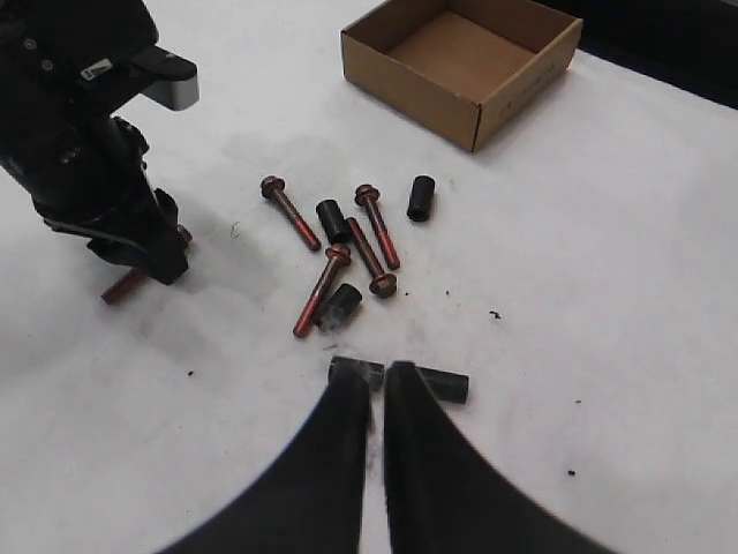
depth to the surface at [256, 342] (cm): 38.5
shallower of the surface at [392, 413] and the surface at [152, 431]: surface at [392, 413]
the surface at [198, 287] camera depth (cm): 41.0
the surface at [620, 70] distance to camera (cm): 53.3
the surface at [315, 401] ↔ the surface at [620, 70] distance (cm): 41.3
the surface at [74, 126] z distance from camera (cm): 29.1
the surface at [315, 401] depth value (cm): 36.3
